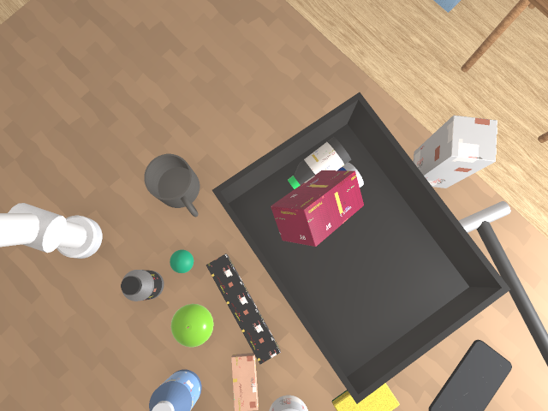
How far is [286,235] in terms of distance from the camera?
69.7 cm

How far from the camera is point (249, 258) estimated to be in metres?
0.821

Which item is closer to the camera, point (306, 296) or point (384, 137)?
point (384, 137)

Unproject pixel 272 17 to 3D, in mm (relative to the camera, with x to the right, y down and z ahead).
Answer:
(-3, -385, 903)

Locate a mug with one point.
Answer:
[172,181]

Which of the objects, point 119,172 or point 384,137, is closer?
point 384,137

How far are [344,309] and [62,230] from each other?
0.495m

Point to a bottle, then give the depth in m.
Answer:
(320, 162), 0.763 m

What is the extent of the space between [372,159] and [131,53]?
52.6 cm

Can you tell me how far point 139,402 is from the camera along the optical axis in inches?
30.66

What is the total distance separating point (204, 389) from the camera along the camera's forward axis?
0.782 meters

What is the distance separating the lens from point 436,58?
1.666m

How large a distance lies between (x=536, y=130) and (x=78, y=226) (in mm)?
1587

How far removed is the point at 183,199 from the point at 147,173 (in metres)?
0.079

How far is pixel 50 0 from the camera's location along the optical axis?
91.1cm

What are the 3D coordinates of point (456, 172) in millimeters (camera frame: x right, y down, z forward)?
(303, -55, 731)

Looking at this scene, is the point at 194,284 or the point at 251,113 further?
the point at 251,113

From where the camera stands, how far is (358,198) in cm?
72.4

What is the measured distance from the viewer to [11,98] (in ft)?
2.871
